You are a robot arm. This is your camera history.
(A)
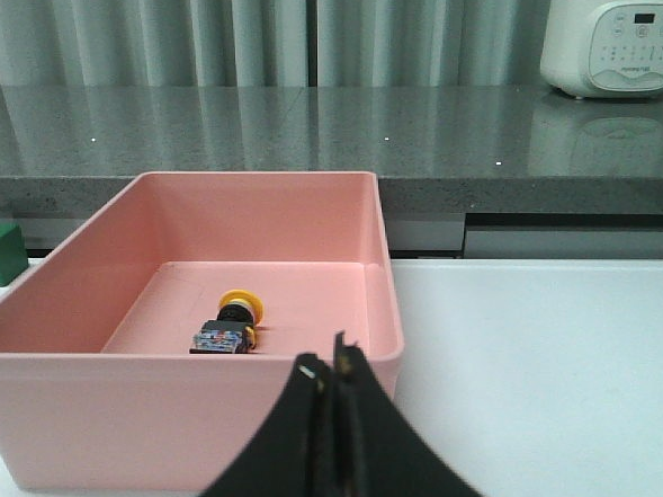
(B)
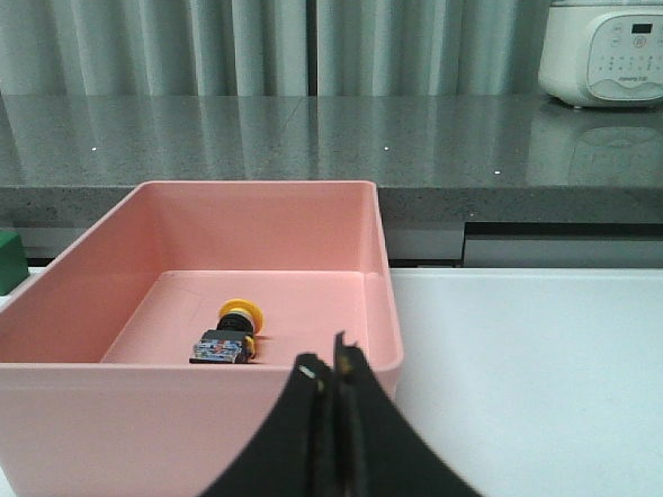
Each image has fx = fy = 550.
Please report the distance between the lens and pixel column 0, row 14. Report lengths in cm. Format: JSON {"result_cm": 109.8}
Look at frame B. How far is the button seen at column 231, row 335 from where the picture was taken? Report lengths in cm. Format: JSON {"result_cm": 42.8}
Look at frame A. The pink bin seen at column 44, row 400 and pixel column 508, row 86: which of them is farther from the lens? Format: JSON {"result": "pixel column 508, row 86"}
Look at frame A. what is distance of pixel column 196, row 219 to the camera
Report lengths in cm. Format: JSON {"result_cm": 57.6}
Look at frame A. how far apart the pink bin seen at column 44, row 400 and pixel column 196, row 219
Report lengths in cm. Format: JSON {"result_cm": 30.4}
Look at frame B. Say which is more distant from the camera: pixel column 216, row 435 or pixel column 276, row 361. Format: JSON {"result": "pixel column 276, row 361"}
